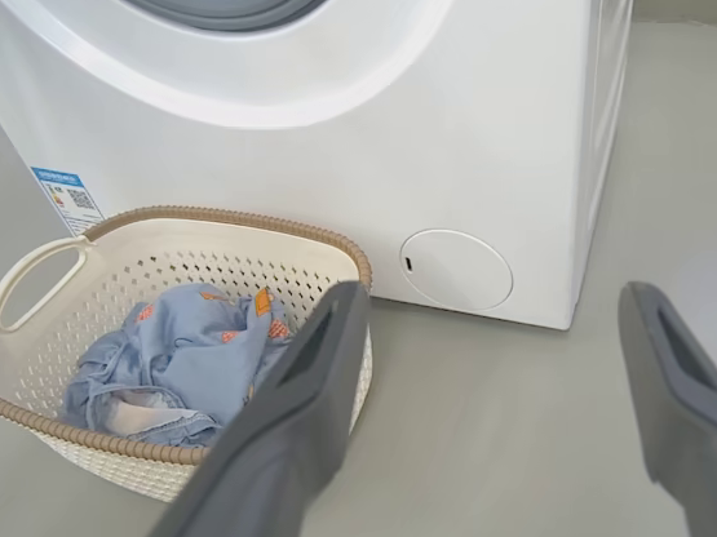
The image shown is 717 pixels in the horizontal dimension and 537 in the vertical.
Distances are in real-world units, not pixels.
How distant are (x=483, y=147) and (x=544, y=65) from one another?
0.270ft

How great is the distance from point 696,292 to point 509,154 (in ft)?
0.928

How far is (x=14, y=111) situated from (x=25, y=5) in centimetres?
13.0

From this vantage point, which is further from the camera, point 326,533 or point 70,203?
point 70,203

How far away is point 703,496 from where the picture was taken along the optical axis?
0.072 meters

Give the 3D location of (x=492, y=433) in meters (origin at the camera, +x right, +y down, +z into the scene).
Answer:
(0.110, 0.134, 0.526)

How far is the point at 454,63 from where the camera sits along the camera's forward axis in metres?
0.405

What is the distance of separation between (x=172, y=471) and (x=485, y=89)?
318 millimetres

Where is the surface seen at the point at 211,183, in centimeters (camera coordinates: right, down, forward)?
(-12.9, -7.7, 59.8)

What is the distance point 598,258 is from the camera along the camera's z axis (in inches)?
24.93

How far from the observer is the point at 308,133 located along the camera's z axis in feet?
1.661

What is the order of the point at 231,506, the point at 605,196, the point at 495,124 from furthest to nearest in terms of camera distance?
the point at 605,196 > the point at 495,124 > the point at 231,506

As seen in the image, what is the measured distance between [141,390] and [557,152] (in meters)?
0.348

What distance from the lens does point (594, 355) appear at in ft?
1.816

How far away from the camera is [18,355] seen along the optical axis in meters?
0.552

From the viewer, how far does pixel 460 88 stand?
0.416 m

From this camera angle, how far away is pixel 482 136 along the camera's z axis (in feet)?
1.434

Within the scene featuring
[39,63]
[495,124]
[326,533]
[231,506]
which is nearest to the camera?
[231,506]

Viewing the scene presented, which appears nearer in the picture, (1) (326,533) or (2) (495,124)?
(2) (495,124)

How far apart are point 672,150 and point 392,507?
0.543m

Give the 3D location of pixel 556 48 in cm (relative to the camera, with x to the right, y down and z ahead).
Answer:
(11.9, -13.3, 36.5)

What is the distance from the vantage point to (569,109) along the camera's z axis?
39.1 centimetres

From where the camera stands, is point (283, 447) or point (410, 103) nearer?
point (283, 447)
